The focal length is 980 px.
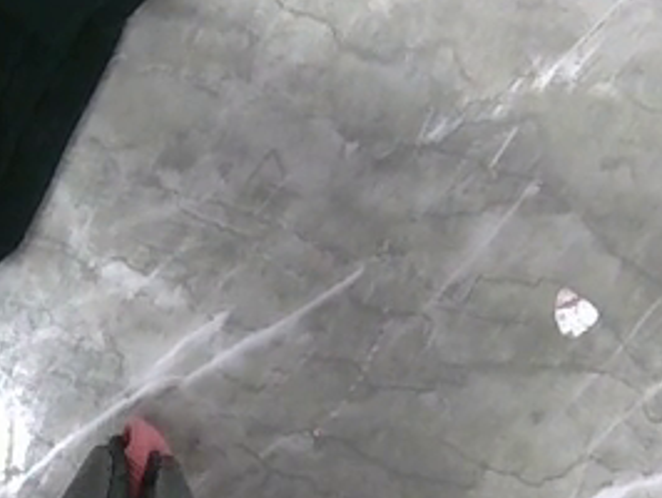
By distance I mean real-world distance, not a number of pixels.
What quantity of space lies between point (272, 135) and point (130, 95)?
22 mm

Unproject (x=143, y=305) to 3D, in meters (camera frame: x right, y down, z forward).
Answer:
(-0.029, 0.008, 0.146)

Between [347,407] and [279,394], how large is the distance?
0.01m

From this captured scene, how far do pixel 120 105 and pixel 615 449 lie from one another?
0.09 meters

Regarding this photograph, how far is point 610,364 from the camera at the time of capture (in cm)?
15.8

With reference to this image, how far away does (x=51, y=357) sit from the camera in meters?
0.14

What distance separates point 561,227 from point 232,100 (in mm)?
53

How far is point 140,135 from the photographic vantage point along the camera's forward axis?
144 millimetres

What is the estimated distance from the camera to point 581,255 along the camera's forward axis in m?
0.15

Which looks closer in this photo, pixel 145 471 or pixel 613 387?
pixel 145 471

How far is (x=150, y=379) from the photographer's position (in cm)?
14.8

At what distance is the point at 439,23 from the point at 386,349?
1.90 inches

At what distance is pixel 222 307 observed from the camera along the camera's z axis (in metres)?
0.15

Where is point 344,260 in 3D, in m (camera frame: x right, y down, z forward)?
(0.002, 0.002, 0.150)

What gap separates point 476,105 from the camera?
0.494ft

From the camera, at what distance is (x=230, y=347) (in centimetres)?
14.9

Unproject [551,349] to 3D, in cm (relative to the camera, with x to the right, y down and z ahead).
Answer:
(3.3, 1.6, 15.6)

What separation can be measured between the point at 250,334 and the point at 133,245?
0.02 m

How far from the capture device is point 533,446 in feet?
0.52
